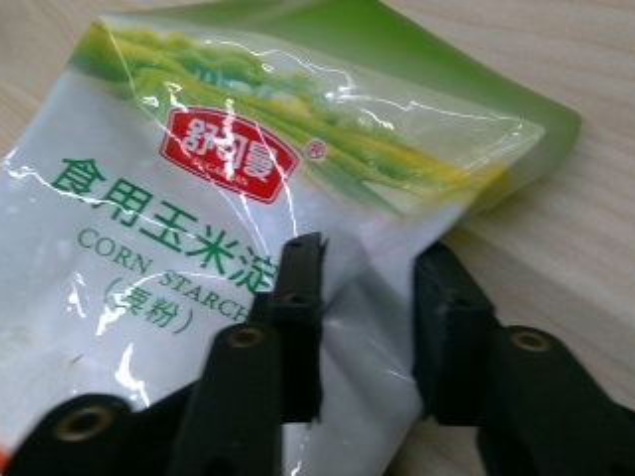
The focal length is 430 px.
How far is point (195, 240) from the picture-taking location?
12.3 centimetres

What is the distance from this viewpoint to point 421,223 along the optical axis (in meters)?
0.093

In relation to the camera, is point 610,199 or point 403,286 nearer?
point 403,286

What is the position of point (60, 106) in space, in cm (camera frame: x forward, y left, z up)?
(14.4, 8.6, 4.4)

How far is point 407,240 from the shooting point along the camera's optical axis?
93 millimetres

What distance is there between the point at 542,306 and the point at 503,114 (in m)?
0.051

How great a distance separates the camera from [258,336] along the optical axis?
0.070 metres

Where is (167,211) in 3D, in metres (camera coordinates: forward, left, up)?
(0.127, 0.044, 0.008)

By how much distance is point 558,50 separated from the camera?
128mm

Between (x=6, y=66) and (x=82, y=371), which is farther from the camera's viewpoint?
(x=6, y=66)

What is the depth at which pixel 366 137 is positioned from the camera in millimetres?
105

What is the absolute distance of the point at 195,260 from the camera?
121 mm

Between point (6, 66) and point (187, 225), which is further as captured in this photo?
point (6, 66)

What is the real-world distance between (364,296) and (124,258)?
0.075 metres

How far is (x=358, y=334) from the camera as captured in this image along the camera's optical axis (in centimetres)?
9.2

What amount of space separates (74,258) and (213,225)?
47 mm

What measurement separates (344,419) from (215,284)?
0.051 meters

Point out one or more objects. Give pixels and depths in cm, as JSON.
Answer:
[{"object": "bag", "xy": [147, 229], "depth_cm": 12.7}]
